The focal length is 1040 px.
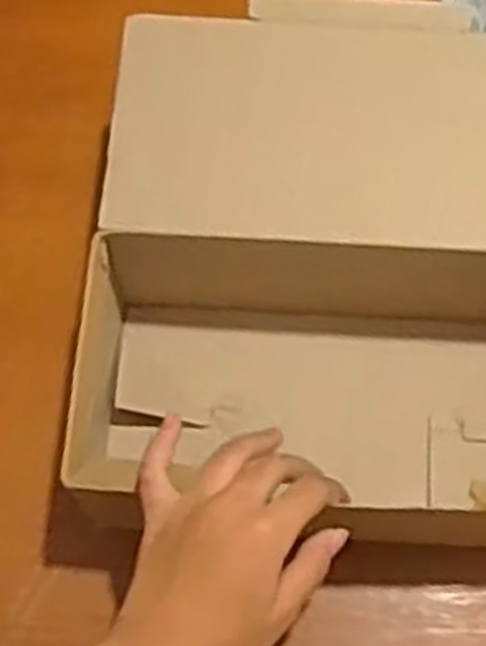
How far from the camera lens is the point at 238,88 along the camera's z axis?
1.954 ft

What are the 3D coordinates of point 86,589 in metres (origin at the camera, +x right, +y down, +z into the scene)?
(-0.087, 0.149, 0.591)

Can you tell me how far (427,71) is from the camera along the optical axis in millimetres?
593

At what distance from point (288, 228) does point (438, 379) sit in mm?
130

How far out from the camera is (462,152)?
57.8 cm

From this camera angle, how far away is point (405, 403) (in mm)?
613

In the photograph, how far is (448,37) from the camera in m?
0.60

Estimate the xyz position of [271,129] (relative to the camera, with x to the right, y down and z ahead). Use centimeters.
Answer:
(1.7, -11.0, 59.2)

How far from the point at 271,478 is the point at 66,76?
0.35m

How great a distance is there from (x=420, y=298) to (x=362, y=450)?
0.339 ft

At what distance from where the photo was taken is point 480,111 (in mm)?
582

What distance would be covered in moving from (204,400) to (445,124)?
0.21 metres

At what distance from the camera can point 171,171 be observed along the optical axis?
0.58 metres

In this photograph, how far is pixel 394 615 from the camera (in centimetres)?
56.2

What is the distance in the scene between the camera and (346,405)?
2.032ft

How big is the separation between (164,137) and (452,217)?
0.17 meters

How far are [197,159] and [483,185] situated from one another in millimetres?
161

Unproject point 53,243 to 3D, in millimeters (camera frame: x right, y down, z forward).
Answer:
(-121, -51, 684)
